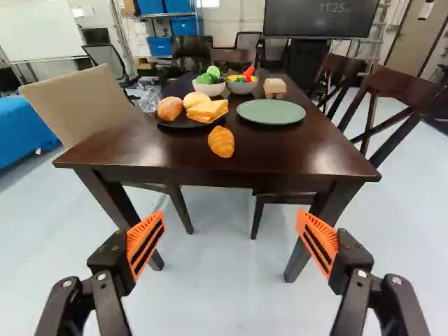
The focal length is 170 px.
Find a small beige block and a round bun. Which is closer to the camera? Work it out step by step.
Small beige block: at (274, 87), depth ≈ 75.5 cm
Round bun: at (169, 108), depth ≈ 57.1 cm
Compare the depths: 57.1 < 75.5
Closer to the camera: round bun
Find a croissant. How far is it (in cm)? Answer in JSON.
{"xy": [222, 142], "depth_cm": 40.8}
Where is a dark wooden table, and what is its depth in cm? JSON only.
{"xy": [315, 157], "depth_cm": 41.4}
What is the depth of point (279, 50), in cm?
327.4
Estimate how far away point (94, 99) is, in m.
0.785
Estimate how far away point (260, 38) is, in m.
2.702
